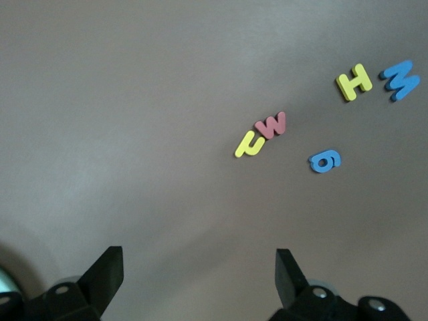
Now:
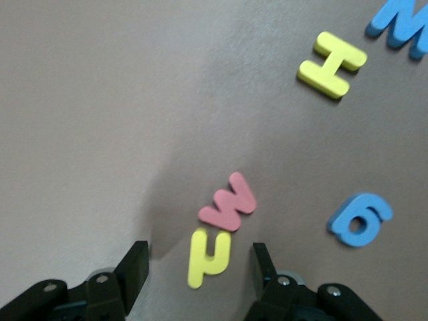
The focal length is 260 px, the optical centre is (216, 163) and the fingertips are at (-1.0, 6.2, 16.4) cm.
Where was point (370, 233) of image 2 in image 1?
[326, 168]
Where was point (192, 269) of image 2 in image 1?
[239, 147]
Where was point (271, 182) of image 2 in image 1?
[295, 125]
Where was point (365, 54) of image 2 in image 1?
[372, 85]
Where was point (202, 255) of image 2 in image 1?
[248, 143]
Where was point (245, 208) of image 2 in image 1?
[278, 131]
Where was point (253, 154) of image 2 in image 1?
[293, 108]
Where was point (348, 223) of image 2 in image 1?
[319, 160]
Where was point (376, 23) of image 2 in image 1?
[386, 73]
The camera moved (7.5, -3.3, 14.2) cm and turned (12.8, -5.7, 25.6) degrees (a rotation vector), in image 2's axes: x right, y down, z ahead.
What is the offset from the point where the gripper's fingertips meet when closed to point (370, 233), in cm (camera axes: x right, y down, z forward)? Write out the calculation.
Same point in image 1: (326, 168)
Lens distortion: small
With the camera's turn undone = (326, 168) rotated by (-12.8, 5.7, -25.6) degrees = (362, 169)
Parallax in y = 169 − 233 = -64 px
Pixels from centre = 169 − 163 = 6 px
Depth = (focal length × move down − pixels from centre × move ahead) ÷ parallax = (260 × (-3.3) − 6 × 14.2) ÷ (-64) = (-858 − 85.2) ÷ (-64) = -943.2 ÷ (-64) = 14.7 cm
Right of the camera ≈ 8.9 cm
Down from the camera ≈ 4.0 cm
From the fingertips = (right, down, depth) − fingertips = (8.9, 4.0, 14.7) − (-1.0, 6.2, 16.4) = (9.9, -2.2, -1.7) cm
Between the fingers? no
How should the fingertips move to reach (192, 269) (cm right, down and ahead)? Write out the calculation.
Same point in image 1: (239, 147)
Lens distortion: small
With the camera's turn undone = (239, 147) rotated by (-12.8, 5.7, -25.6) degrees = (268, 189)
Parallax in y = 189 − 269 = -80 px
Pixels from centre = 189 − 163 = 26 px
Depth = (focal length × move down − pixels from centre × move ahead) ÷ parallax = (260 × (-3.3) − 26 × 14.2) ÷ (-80) = (-858 − 369.2) ÷ (-80) = -1227.2 ÷ (-80) = 15.3 cm
Right of the camera = (x − centre x) × depth ÷ focal length = (192 − 216) × 15.3 ÷ 260 = -1.4 cm
Down from the camera = (y − centre y) × depth ÷ focal length = (269 − 163) × 15.3 ÷ 260 = 6.2 cm
From the fingertips = (right, down, depth) − fingertips = (-1.4, 6.2, 15.3) − (-1.0, 6.2, 16.4) = (-0.4, 0.0, -1.1) cm
Between the fingers? yes
